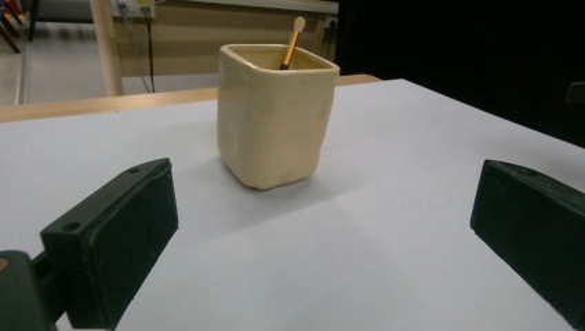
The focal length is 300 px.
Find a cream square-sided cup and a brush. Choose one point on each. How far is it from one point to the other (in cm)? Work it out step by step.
Cream square-sided cup: at (275, 102), depth ≈ 22.3 cm
Brush: at (289, 48), depth ≈ 28.6 cm
Offset across the image ≈ 6.6 cm
Depth offset = 28.6 - 22.3 = 6.3 cm
Straight-line distance = √(offset across the image² + depth offset²) = √(6.6² + 6.3²) = 9.1 cm
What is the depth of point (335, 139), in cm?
38.9
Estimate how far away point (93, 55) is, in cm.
272.6
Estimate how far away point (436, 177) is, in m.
0.345
